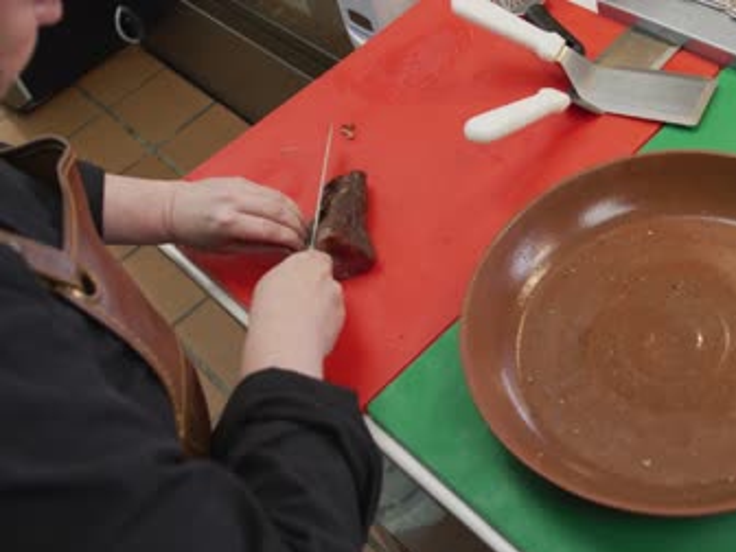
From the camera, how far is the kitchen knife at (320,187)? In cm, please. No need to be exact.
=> 116 centimeters or so.
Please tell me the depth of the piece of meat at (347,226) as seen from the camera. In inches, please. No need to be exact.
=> Its depth is about 43 inches.
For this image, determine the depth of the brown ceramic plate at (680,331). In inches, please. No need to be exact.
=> The depth is 40 inches.
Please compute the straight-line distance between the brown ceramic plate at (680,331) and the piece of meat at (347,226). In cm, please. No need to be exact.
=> I get 29 centimeters.
